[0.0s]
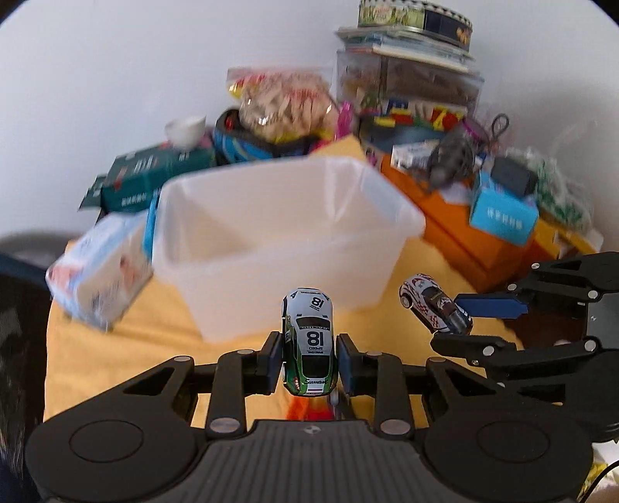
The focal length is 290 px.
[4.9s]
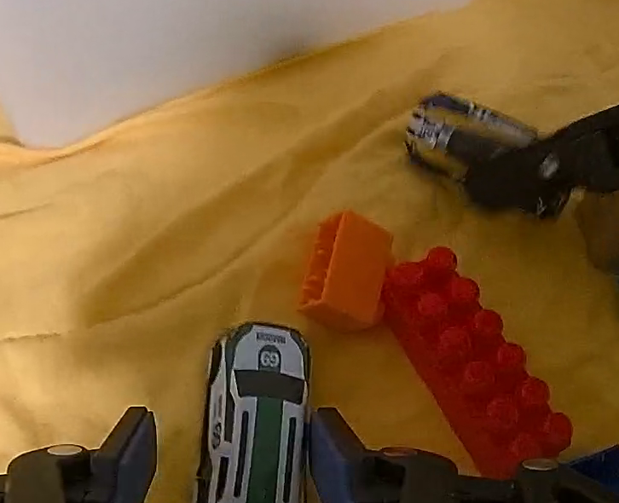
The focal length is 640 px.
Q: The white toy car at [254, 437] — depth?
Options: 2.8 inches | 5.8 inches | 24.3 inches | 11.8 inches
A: 5.8 inches
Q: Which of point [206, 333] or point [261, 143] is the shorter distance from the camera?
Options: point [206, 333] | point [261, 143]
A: point [206, 333]
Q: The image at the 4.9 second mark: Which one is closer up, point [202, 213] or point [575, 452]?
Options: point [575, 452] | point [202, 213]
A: point [575, 452]
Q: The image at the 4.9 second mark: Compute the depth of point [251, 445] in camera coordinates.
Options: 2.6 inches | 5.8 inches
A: 5.8 inches
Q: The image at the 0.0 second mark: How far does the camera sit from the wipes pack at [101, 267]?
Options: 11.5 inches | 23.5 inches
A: 11.5 inches
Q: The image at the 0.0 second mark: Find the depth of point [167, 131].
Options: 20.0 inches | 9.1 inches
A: 20.0 inches
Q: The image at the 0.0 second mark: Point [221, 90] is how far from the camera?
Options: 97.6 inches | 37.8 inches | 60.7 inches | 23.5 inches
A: 23.5 inches
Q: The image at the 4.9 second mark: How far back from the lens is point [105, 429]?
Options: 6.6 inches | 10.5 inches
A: 6.6 inches
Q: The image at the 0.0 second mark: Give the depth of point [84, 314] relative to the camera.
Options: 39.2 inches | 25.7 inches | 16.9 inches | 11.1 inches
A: 11.1 inches
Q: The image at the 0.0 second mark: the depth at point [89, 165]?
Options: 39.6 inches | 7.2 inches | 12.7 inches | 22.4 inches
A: 22.4 inches
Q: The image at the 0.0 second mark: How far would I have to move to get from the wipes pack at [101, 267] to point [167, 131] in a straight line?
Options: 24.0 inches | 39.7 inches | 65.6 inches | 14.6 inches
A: 14.6 inches
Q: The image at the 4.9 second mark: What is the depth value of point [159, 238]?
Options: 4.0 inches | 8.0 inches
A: 8.0 inches
